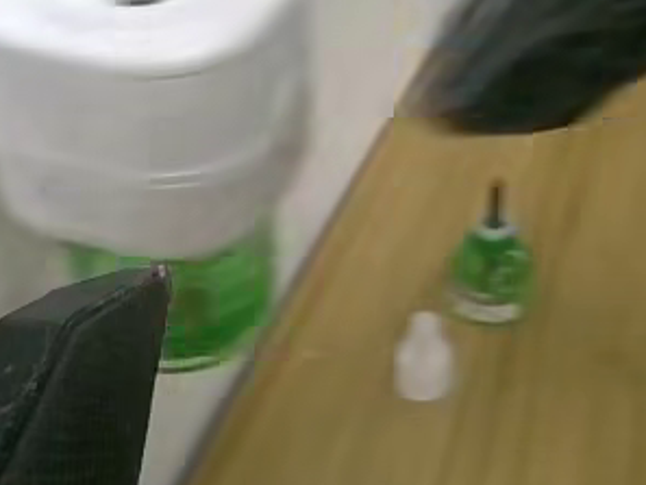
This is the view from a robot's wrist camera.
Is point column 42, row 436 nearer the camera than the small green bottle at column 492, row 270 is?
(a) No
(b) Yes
b
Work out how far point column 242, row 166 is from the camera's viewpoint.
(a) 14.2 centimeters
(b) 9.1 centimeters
a
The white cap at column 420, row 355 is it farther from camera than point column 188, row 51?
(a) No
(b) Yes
b
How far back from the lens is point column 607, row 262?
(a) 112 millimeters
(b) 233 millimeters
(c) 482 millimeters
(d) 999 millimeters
c
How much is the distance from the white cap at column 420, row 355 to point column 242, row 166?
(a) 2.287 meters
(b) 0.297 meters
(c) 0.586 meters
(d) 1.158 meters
b
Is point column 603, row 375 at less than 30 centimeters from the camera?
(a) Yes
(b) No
b
